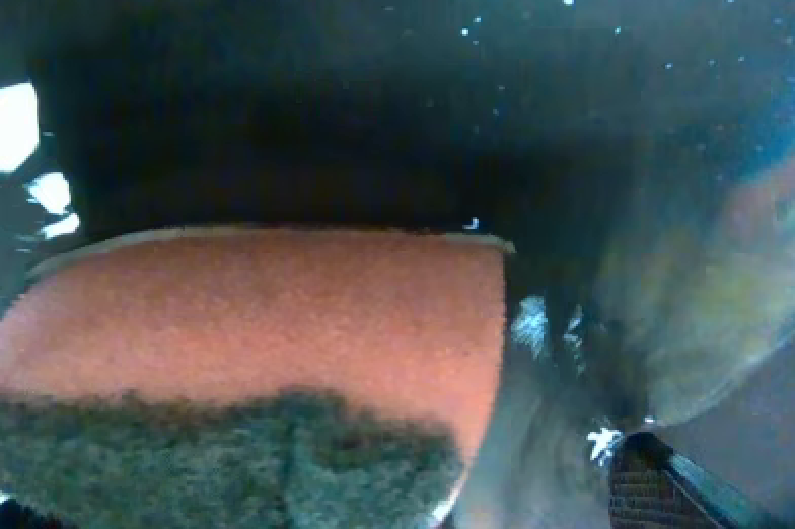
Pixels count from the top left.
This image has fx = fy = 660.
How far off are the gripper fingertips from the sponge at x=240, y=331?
Looks like 4.2cm.
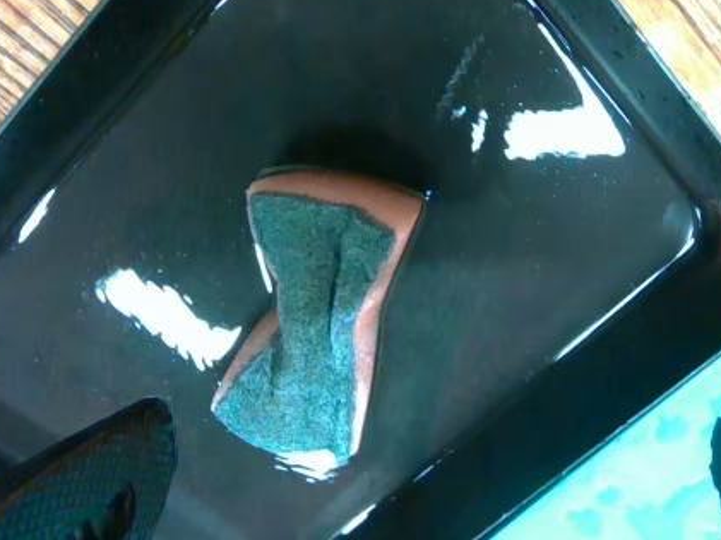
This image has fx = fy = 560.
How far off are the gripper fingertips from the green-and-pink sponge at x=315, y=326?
Looks like 8.4cm.
